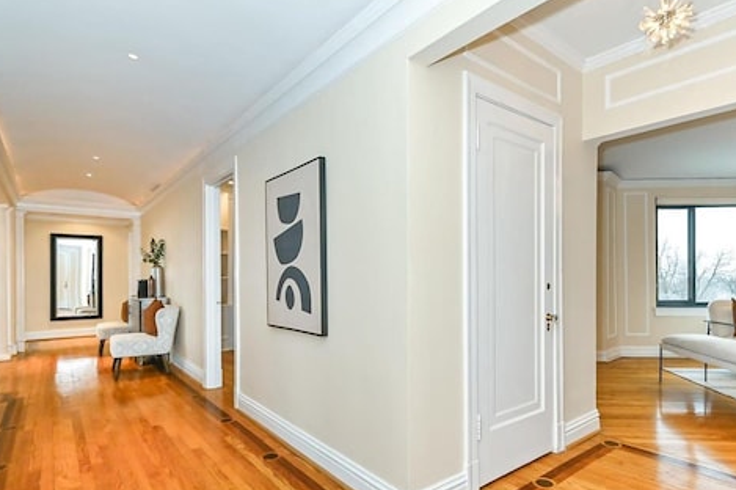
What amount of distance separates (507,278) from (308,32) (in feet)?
5.73

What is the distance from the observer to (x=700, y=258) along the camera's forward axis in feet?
20.6

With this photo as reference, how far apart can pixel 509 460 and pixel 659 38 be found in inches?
89.9

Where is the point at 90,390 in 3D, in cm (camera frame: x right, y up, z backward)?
(-280, -149, -481)

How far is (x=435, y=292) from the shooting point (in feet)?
7.38

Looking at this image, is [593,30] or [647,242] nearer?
[593,30]

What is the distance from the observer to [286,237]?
3.21 metres

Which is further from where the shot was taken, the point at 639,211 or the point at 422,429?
the point at 639,211

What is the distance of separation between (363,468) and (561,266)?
5.78 ft

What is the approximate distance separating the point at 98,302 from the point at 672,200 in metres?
9.90

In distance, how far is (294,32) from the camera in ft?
8.53

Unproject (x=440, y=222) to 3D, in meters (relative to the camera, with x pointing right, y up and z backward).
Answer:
(0.37, 0.11, -2.29)

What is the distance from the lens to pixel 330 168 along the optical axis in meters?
2.78

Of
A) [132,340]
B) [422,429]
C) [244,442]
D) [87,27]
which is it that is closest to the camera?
[422,429]

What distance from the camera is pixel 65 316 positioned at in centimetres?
870

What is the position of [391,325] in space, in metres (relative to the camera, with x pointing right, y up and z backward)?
(0.12, -0.41, -2.25)

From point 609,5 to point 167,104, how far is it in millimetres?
3105

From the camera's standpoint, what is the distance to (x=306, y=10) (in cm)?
239

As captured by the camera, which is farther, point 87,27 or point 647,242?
point 647,242

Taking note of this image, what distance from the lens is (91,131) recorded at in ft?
14.7

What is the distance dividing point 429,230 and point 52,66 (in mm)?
2659

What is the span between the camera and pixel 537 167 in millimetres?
2831

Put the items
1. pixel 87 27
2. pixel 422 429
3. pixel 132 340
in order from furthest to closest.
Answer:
1. pixel 132 340
2. pixel 87 27
3. pixel 422 429
